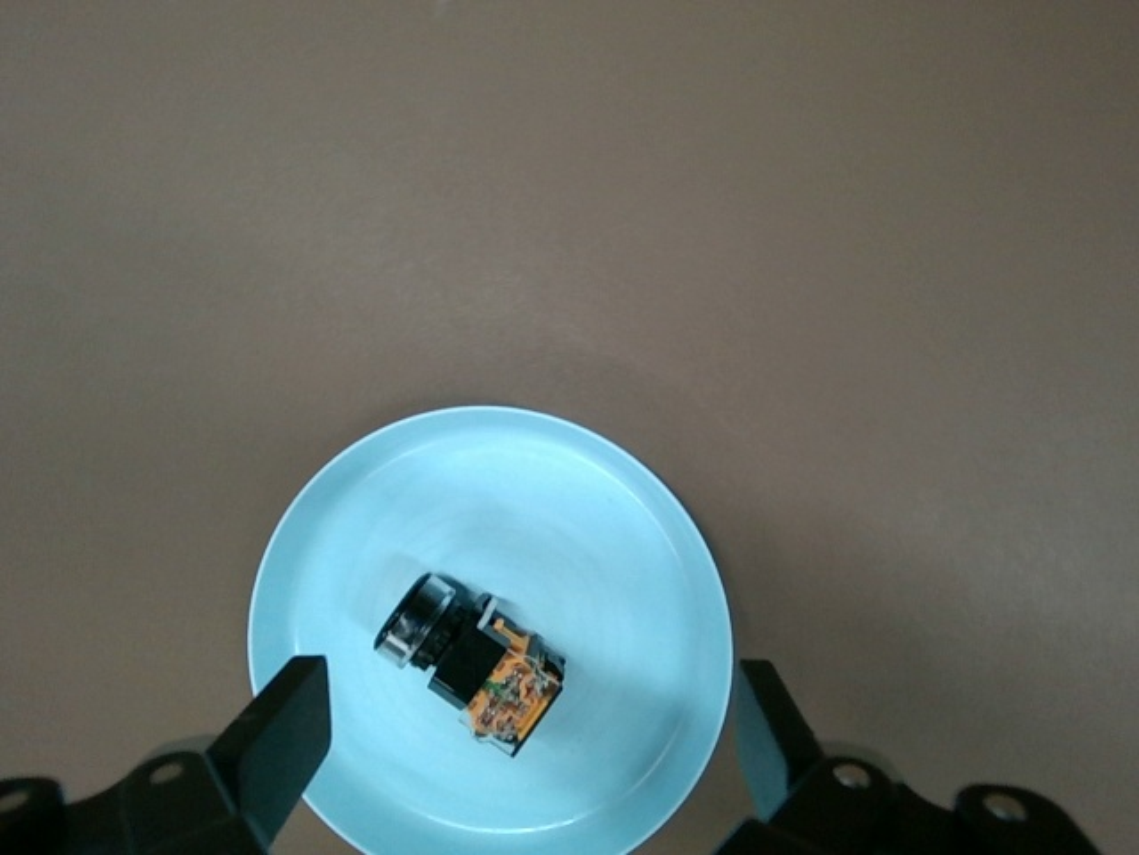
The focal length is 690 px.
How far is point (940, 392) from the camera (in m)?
0.267
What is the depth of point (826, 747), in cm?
27.3
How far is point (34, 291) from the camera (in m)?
0.294
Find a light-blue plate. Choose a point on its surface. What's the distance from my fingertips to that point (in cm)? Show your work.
Where the fingertips would meet: at (531, 696), depth: about 16.4 cm
Light-blue plate: at (511, 503), depth: about 27.5 cm
Ahead = object depth - fingertip depth = 27.5 - 16.4 = 11.1 cm
Right of the fingertips: about -1.5 cm
Down from the fingertips: about -3.5 cm
Distance = sqrt(ahead^2 + right^2 + down^2) = sqrt(11.1^2 + (-1.5)^2 + (-3.5)^2) = 11.7 cm
